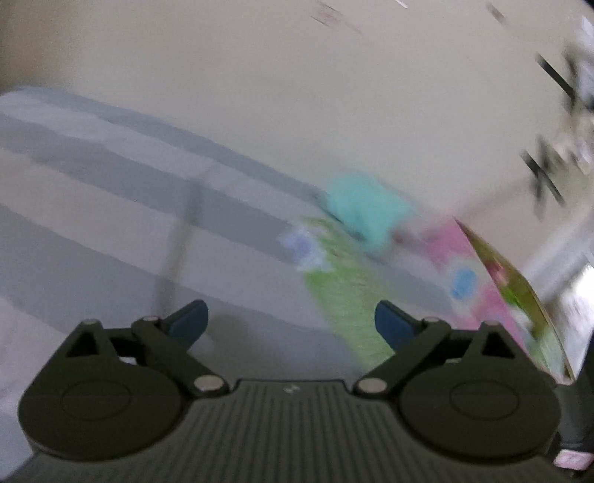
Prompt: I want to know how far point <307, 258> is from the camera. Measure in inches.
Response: 9.9 inches

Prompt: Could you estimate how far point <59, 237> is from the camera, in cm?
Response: 14.3 centimetres

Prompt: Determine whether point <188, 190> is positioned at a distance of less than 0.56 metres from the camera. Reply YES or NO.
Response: YES

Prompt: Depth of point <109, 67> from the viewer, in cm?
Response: 26.9 centimetres

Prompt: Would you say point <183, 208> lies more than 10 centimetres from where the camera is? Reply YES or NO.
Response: YES

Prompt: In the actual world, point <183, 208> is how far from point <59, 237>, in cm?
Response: 11.0 centimetres

